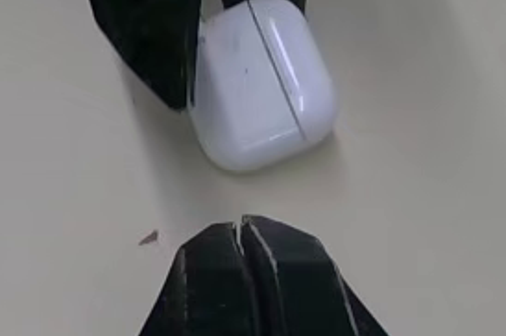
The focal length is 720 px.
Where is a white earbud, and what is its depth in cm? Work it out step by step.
Position in the image: (265, 95)
Edge pixels: (225, 11), (284, 157)
Apparent size = √((284 − 225)² + (157 − 11)²) = 157 px
Actual size ≈ 4.9 cm
Depth = focal length × actual size ÷ apparent size = 720 × 4.9 ÷ 157 = 22.5 cm
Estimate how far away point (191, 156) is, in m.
0.234
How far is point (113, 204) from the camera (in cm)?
22.7
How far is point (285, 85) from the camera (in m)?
0.217
